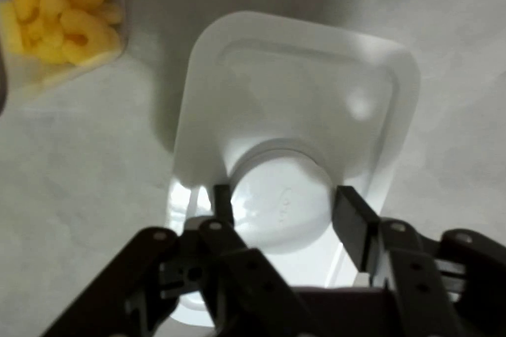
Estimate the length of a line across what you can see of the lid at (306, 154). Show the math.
True span ≈ 10.2 cm
Edge pixels: (178, 126), (392, 174)
Apparent span = √((392 − 178)² + (174 − 126)²) = 219 px
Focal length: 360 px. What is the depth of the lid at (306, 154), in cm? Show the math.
Distance from the camera = focal length × true span ÷ apparent span = 360 × 10.2 ÷ 219 = 16.8 cm
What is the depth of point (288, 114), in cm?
15.7
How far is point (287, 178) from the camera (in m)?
0.157
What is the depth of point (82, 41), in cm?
22.3
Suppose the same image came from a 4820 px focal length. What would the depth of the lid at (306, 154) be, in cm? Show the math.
Distance from the camera = focal length × true span ÷ apparent span = 4820 × 10.2 ÷ 219 = 224.5 cm
